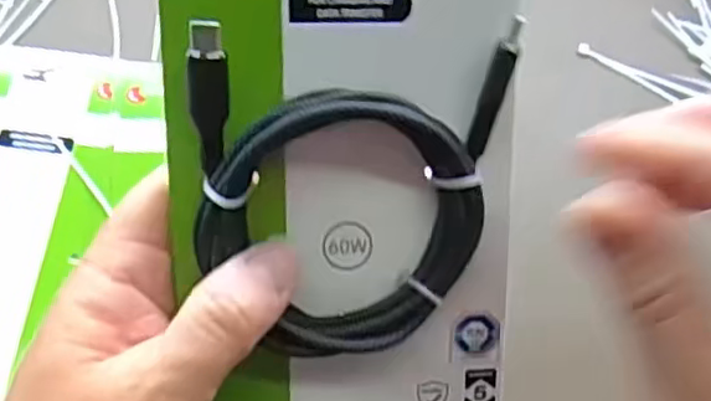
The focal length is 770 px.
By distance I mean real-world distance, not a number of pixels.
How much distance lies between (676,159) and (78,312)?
151 mm

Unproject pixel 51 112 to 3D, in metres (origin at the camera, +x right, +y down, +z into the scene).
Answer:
(-0.134, -0.039, 0.342)

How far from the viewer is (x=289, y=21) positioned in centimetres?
21.2

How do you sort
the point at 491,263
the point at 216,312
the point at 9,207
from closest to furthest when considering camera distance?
the point at 216,312
the point at 491,263
the point at 9,207

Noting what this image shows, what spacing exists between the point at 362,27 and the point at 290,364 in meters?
0.103

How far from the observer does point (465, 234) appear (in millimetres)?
223

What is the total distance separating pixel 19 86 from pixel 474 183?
9.14 inches

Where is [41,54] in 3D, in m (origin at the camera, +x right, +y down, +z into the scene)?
(-0.146, -0.068, 0.361)

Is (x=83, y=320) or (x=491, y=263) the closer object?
(x=83, y=320)

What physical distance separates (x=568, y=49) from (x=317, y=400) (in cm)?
22.5

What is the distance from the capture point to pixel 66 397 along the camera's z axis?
192mm

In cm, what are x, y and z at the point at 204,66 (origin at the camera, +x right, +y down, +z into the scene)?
(-4.0, -3.5, 20.4)

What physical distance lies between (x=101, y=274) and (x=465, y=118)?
0.109 metres

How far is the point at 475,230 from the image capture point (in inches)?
8.81

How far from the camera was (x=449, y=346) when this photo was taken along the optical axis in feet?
0.792

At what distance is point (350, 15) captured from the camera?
214mm

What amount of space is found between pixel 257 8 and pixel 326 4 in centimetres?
1.9

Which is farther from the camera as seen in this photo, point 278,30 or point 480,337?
point 480,337

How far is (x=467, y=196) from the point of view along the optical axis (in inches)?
8.62

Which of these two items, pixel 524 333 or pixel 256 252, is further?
pixel 524 333

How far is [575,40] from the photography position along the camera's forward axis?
0.378 m

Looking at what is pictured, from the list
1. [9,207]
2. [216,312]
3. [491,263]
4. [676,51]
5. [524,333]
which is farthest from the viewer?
[676,51]

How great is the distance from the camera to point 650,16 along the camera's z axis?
1.260 feet
